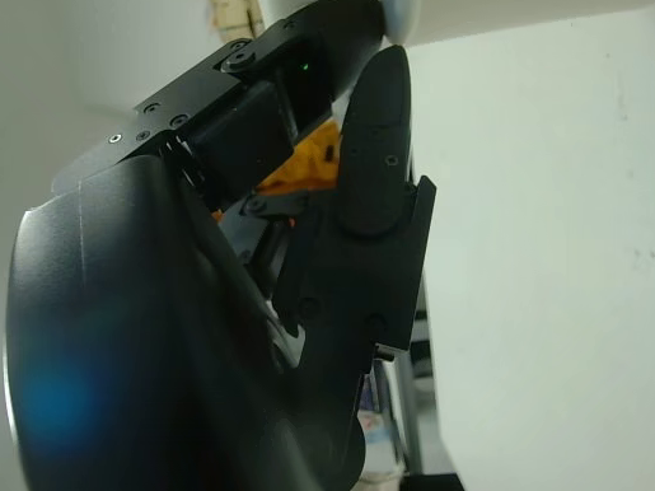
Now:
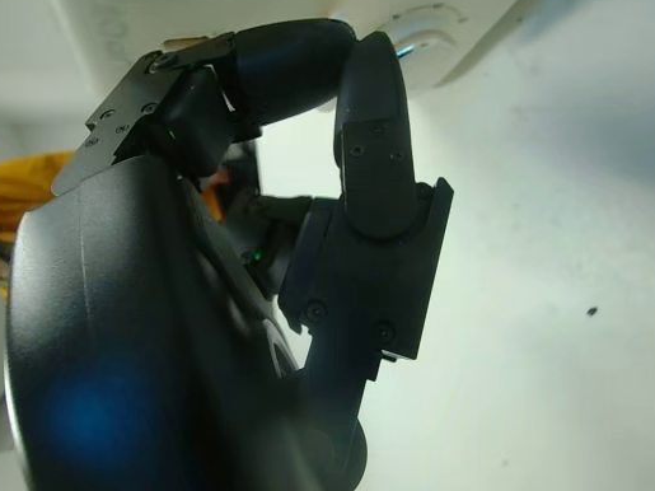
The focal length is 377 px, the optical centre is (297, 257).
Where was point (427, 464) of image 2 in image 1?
[642, 489]
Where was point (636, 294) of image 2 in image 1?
out of view
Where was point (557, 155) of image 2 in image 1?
out of view
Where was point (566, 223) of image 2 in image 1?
out of view
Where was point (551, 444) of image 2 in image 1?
out of view
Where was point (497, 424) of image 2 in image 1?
out of view
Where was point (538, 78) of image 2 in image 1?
out of view
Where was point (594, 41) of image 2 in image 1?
out of view
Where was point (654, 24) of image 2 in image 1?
out of view
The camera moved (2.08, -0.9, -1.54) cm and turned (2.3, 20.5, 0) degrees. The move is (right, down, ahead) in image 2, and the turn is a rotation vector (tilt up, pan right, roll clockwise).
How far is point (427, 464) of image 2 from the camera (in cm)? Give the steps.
Match in image 1: (642, 489)
Lens distortion: too large to triangulate
Depth by eye ≈ 31.4 cm
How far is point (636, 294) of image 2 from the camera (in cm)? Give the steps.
Match in image 1: out of view, so can't triangulate
Depth by eye ≈ 14.8 cm
